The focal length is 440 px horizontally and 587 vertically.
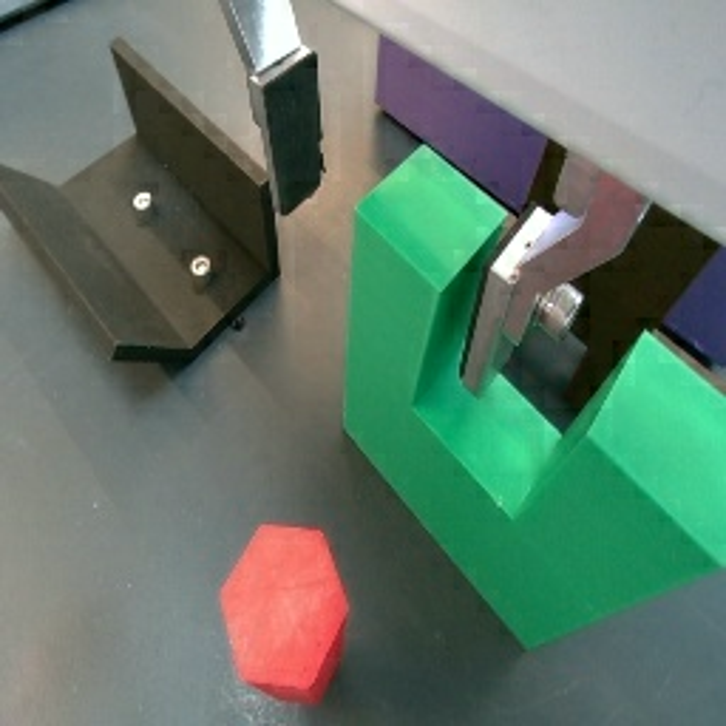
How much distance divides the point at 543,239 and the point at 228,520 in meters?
0.14

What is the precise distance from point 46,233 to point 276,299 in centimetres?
10.5

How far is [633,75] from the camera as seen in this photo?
5.6 cm

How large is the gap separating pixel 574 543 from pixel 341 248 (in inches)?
6.58

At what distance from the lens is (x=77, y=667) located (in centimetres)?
15.8

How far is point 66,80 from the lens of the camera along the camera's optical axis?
29.5 cm

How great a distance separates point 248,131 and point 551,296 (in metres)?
0.23

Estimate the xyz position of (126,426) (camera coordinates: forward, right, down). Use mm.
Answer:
(196, -102, 21)

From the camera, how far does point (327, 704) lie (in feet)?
0.51

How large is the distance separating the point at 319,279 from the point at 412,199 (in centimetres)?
12.0

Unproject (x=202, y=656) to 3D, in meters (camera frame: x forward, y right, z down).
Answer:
(0.161, -0.056, 0.081)

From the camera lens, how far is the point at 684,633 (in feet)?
0.56

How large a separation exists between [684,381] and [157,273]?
0.22m

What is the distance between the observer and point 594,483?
9.9cm

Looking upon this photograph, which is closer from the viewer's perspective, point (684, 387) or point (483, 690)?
point (684, 387)

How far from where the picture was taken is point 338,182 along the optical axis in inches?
10.47

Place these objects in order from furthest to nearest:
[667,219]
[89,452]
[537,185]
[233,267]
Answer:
1. [233,267]
2. [89,452]
3. [537,185]
4. [667,219]

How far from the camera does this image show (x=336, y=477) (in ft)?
0.63

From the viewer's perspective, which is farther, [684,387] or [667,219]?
[667,219]

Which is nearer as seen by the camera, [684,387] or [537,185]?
[684,387]

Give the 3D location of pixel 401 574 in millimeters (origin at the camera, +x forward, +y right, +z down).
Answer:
(176, 19, 63)

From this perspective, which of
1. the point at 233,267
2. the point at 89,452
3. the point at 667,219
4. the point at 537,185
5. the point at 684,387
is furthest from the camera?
the point at 233,267

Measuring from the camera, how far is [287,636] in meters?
0.07
